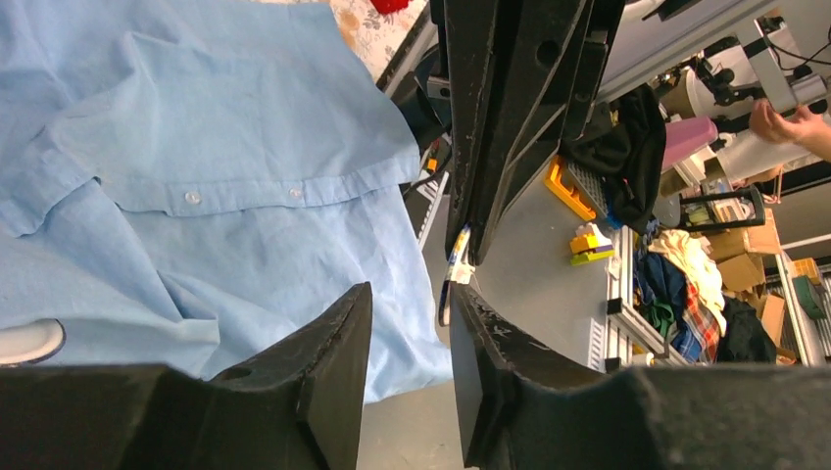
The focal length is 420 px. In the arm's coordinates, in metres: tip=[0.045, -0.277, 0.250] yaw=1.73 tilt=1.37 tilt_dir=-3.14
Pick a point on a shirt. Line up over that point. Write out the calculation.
Shirt: pixel (209, 149)
Where the gripper would land: (222, 368)
Error right in the picture ≈ -0.046 m
Error up in the picture ≈ 0.181 m
Picture right, in the arm's axes = (cos(yaw), sin(yaw)) = (cos(1.73), sin(1.73)) = (-0.159, 0.987)
Picture up, in the arm's axes = (-sin(yaw), cos(yaw)) = (-0.987, -0.159)
Move = error right × picture right + error up × picture up = -0.046 × (-0.159, 0.987) + 0.181 × (-0.987, -0.159) = (-0.171, -0.074) m
Target = tip + move = (0.045, -0.277) + (-0.171, -0.074) = (-0.126, -0.351) m
Length of the move = √((-0.171)² + (-0.074)²) = 0.186 m
Lined up before the move (within 0.02 m)? 0.186 ≥ 0.02, so no
